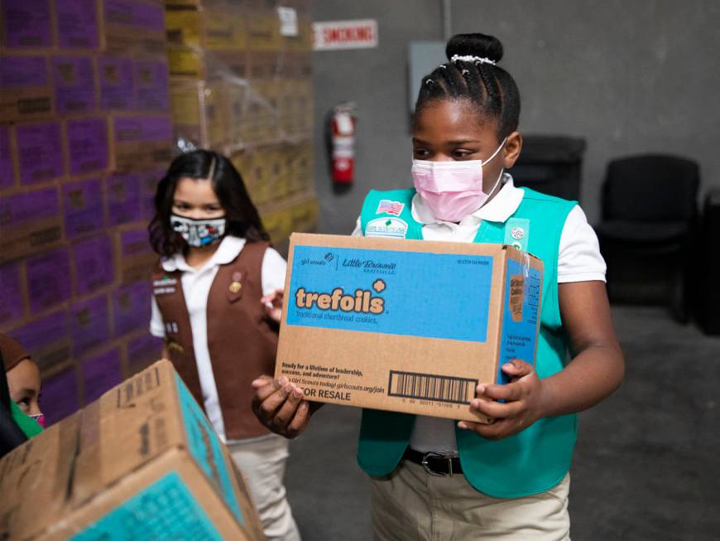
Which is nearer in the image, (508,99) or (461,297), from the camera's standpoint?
(461,297)

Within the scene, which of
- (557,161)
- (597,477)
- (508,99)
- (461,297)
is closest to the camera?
(461,297)

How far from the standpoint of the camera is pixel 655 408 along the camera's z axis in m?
3.67

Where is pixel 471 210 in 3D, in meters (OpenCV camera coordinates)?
(0.19, -0.10, 1.35)

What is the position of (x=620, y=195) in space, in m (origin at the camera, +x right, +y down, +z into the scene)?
(1.68, -0.48, 5.14)

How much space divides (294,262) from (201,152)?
1027mm

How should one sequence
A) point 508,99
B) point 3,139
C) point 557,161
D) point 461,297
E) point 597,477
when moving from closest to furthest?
1. point 461,297
2. point 508,99
3. point 3,139
4. point 597,477
5. point 557,161

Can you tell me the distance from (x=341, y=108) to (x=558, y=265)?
4.50 metres

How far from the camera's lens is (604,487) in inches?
117

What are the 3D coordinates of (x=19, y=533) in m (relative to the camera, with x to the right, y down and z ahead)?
(-0.33, 0.26, 0.78)

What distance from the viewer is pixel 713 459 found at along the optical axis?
125 inches

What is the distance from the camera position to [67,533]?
76 centimetres

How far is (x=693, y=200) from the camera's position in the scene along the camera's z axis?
16.2 feet

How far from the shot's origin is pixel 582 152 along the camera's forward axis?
16.5 ft

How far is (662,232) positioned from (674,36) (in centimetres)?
126

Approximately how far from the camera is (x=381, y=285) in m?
1.15

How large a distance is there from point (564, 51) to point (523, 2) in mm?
417

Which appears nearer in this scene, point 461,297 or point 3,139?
point 461,297

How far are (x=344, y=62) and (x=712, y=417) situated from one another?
3.42 meters

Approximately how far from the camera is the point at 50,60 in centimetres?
261

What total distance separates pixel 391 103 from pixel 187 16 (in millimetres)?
2125

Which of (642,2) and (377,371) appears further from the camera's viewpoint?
(642,2)

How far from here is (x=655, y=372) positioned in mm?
4109
